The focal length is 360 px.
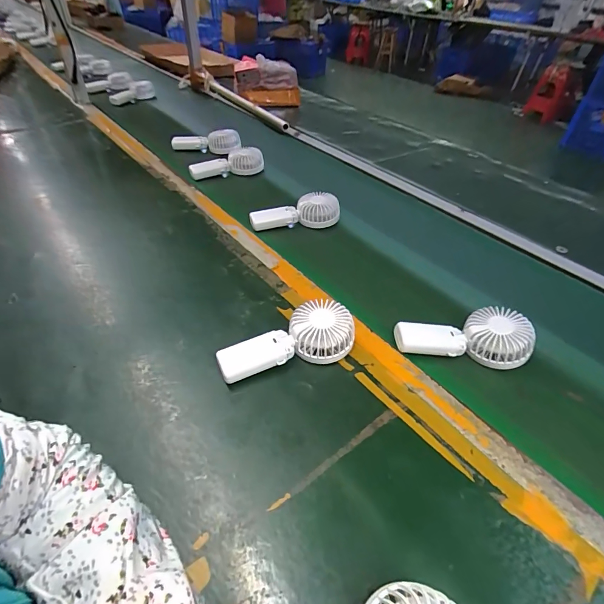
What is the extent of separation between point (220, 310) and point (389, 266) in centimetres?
35.7

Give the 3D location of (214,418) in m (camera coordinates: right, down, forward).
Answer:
(-0.100, 0.135, 0.415)

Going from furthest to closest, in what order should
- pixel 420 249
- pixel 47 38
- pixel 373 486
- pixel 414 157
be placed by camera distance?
pixel 47 38 → pixel 414 157 → pixel 420 249 → pixel 373 486

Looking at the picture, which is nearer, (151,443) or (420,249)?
(151,443)

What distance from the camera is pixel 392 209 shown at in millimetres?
784

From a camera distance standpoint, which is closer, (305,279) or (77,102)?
(305,279)

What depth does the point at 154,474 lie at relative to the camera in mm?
365

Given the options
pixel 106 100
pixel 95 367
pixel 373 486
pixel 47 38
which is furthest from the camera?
pixel 47 38

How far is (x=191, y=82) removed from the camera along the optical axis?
1.376m

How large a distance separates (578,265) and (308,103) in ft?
3.537

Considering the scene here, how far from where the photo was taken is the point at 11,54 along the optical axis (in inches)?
52.29

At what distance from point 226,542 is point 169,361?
9.03 inches

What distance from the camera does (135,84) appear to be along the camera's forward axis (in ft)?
3.931

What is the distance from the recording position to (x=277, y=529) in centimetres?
33.8

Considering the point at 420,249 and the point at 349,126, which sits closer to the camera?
the point at 420,249

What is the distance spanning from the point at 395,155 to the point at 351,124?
0.863 ft

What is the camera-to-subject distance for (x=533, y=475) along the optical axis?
0.385 meters

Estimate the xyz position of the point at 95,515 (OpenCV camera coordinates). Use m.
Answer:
(-0.158, 0.163, 0.275)

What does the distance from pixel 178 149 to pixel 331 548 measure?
972 millimetres

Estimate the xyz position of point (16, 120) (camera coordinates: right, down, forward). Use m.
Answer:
(-0.891, -0.566, 1.127)

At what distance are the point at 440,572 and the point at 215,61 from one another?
1797 mm

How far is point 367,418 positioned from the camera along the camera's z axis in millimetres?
428

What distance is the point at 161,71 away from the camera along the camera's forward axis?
1.443 metres
